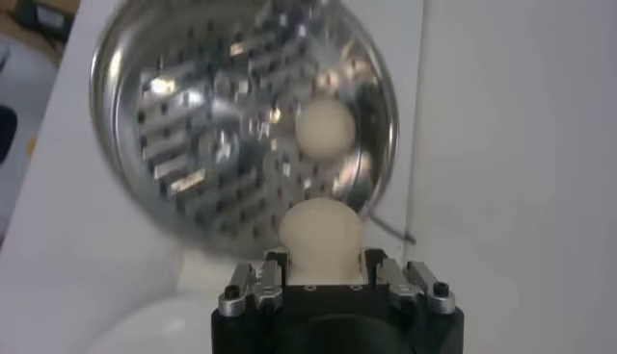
Which is more close to camera, the held baozi near <320, 238> or the point at <263, 218>?
Answer: The held baozi near <320, 238> is closer.
Estimate the depth separation of the point at <194, 284> relative to the point at <253, 92>. Report lengths in cm.
Answer: I'd say 8.1 cm.
From this vantage point, how far off is the point at <70, 262> in cm?
Answer: About 40.6 cm from the camera.
What's farther from the viewpoint: the point at <276, 96> or the point at <573, 69>?
Answer: The point at <573, 69> sits farther back.
Looking at this photo, what's the depth of the point at <522, 287> in cm?
Answer: Estimated at 67.1 cm.
What's the spatial distance between the held baozi near <320, 238> and the point at <263, 218> in cm?
Answer: roughly 15.6 cm
